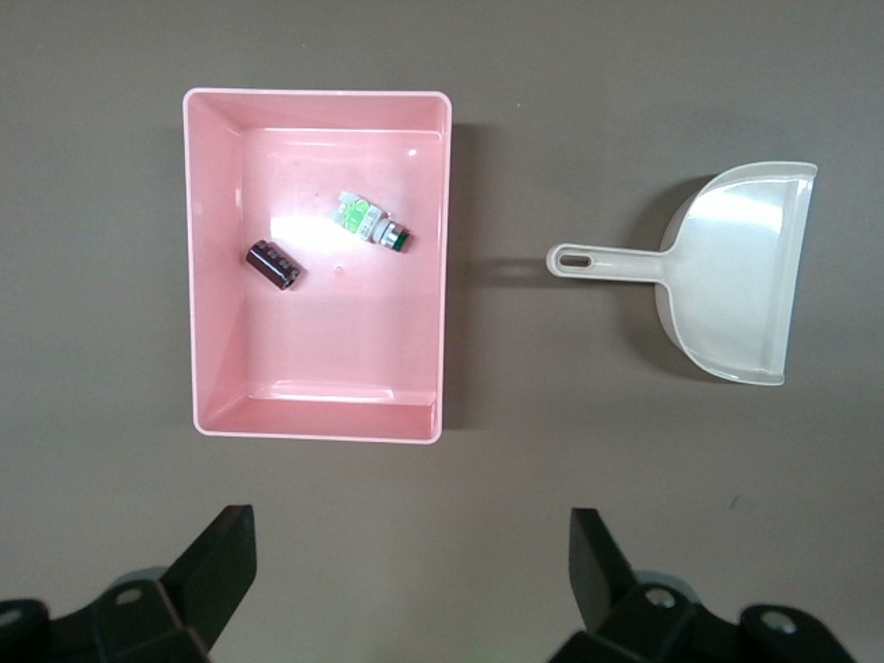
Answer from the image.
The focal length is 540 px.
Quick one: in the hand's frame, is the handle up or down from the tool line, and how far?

9.6 cm up

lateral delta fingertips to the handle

18.1 cm to the right

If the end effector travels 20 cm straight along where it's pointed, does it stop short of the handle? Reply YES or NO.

YES

